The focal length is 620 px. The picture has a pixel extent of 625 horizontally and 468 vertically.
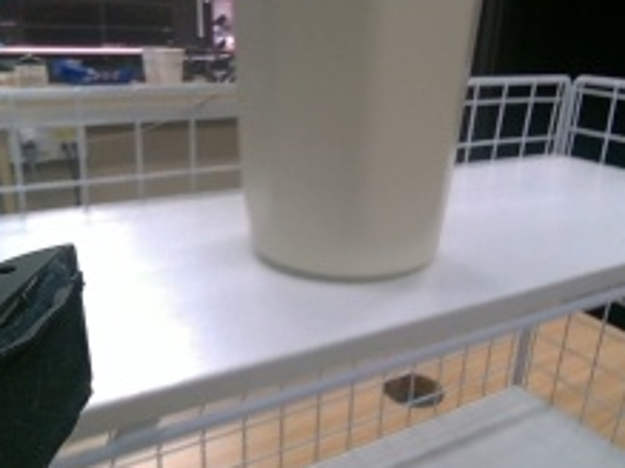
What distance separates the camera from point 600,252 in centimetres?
23.7

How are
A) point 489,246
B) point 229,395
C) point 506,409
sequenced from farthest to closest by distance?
1. point 506,409
2. point 489,246
3. point 229,395

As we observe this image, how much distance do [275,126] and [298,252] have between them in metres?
0.041

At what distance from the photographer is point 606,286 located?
22.4 cm

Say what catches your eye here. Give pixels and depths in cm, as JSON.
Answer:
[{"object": "cream cup", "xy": [352, 89], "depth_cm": 18.0}]

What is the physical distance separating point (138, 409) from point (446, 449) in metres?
0.313

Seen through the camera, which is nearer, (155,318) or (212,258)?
(155,318)

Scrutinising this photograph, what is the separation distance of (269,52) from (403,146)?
0.049 m

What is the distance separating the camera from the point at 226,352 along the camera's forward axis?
158 mm

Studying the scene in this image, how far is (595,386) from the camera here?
0.509 meters

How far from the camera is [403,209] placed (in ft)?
0.643

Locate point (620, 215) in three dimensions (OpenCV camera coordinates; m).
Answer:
(0.143, -0.009, 0.286)

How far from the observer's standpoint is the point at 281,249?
208mm

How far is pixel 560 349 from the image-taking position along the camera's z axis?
1.853 ft

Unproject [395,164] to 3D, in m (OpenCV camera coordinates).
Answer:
(0.025, -0.021, 0.189)

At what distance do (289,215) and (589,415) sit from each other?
37.9 centimetres

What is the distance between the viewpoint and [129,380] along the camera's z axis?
145 mm

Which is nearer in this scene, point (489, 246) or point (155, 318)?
point (155, 318)
